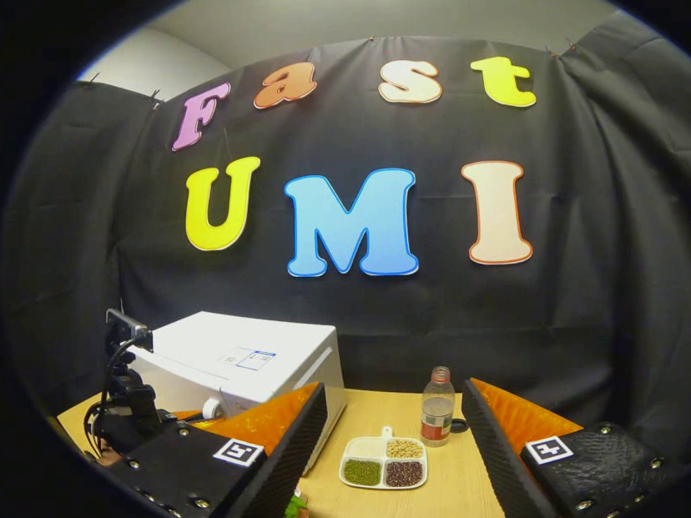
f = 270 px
Checking: how far is point (257, 348) from my camera right now?
Roughly 0.455 metres from the viewpoint.

Is point (421, 247) more distant from the camera than 1 metre?
no

Compared with point (431, 291), is point (429, 461) closer to the camera?
yes

